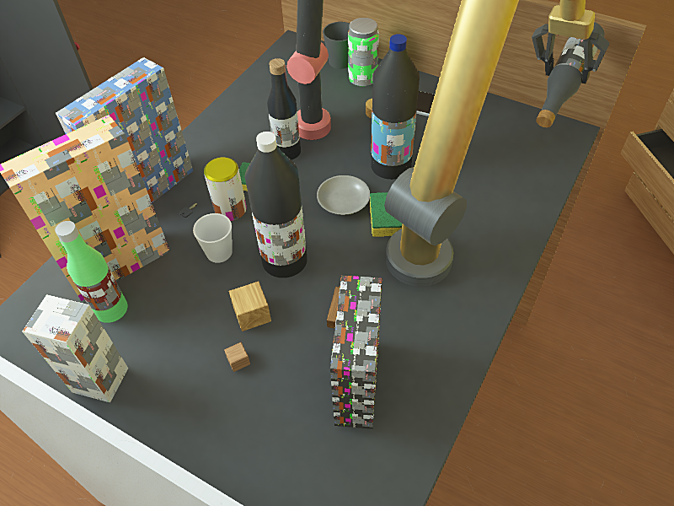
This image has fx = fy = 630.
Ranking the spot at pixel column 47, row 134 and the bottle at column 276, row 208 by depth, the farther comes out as the spot at pixel column 47, row 134.
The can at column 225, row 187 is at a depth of 47.4 in.
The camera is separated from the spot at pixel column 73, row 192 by 39.8 in.
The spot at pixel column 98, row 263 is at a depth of 41.1 in.
